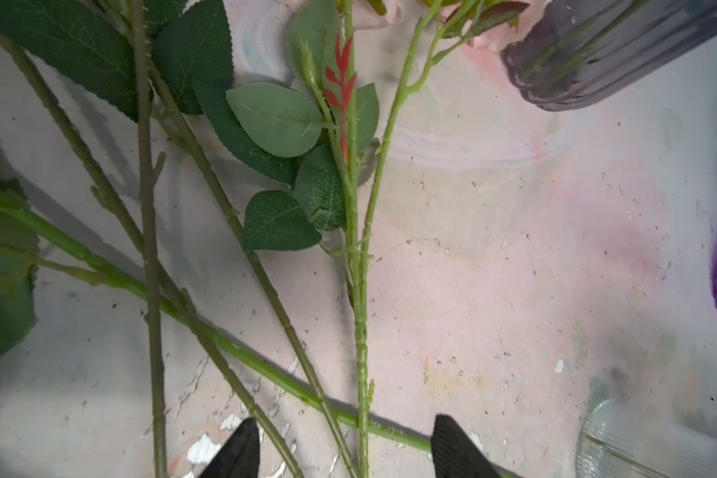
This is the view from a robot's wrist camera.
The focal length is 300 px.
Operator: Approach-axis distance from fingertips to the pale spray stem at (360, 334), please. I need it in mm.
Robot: 53 mm ahead.
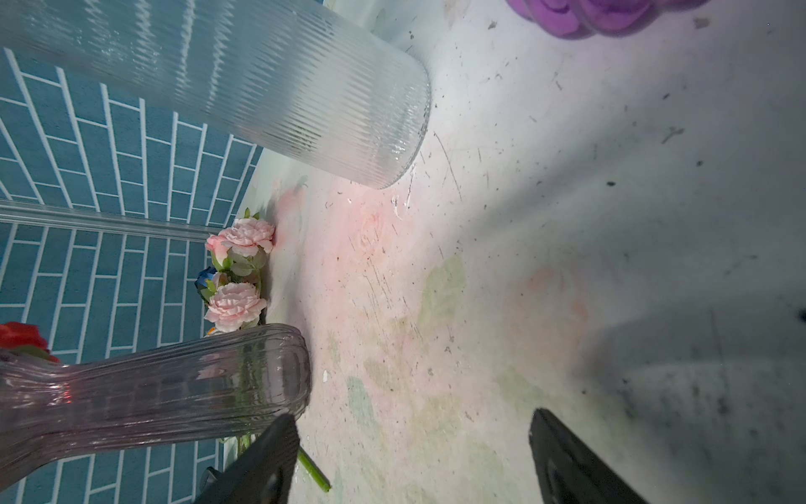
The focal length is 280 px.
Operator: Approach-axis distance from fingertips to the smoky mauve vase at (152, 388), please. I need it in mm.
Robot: 107 mm ahead.
